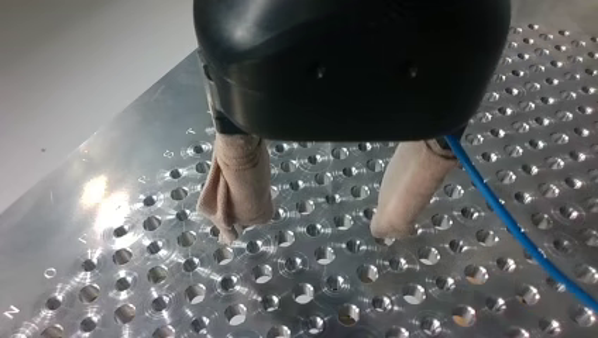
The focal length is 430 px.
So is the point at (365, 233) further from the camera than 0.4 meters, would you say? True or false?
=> false
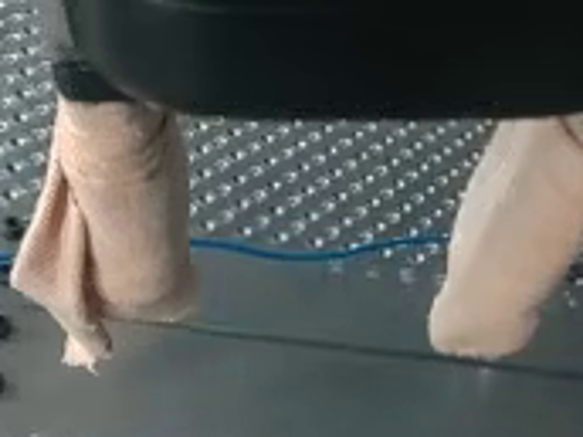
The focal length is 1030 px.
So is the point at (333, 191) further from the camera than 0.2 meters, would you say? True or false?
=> true
